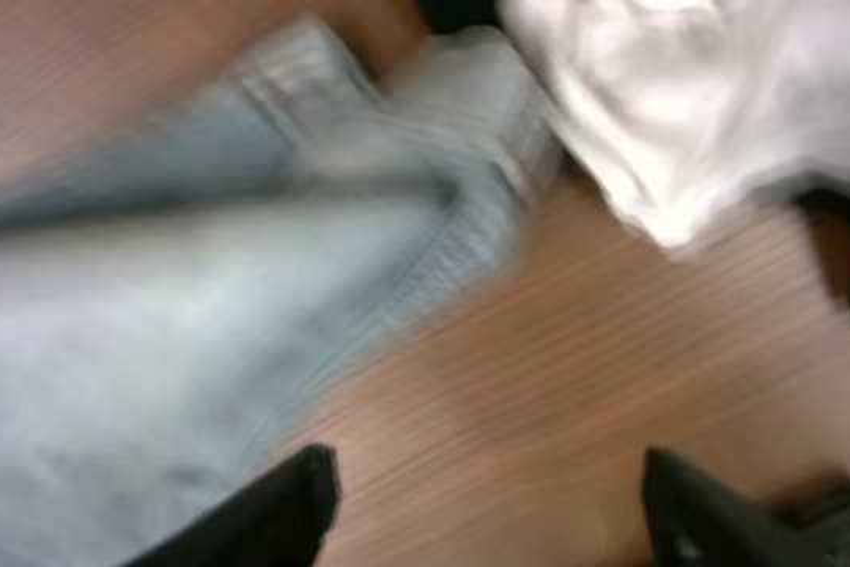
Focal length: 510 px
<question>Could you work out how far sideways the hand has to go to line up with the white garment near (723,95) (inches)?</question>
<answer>right: 3.6</answer>
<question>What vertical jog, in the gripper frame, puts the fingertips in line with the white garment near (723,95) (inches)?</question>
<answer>up: 2.1</answer>
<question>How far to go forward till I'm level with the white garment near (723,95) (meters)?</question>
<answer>0.145</answer>
